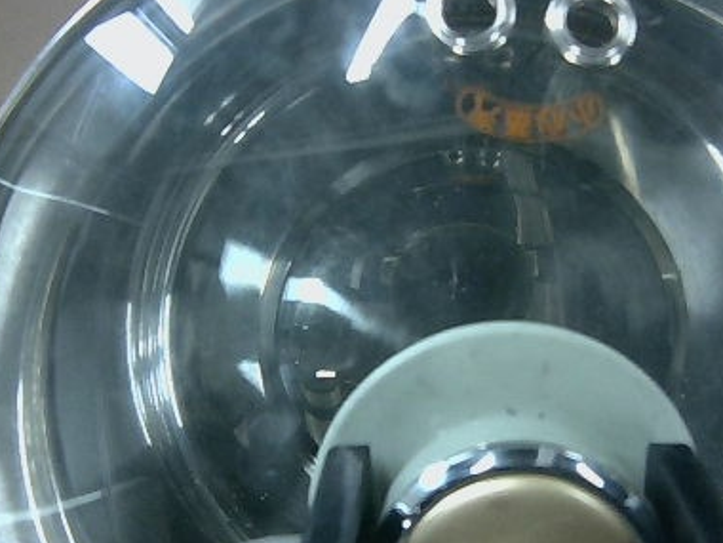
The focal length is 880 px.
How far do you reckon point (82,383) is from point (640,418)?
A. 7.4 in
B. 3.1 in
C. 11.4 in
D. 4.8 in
D
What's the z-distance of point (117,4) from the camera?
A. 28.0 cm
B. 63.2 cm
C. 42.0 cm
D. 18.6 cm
D
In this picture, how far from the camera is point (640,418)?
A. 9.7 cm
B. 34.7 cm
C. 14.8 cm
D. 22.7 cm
C
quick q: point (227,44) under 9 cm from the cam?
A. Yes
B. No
B
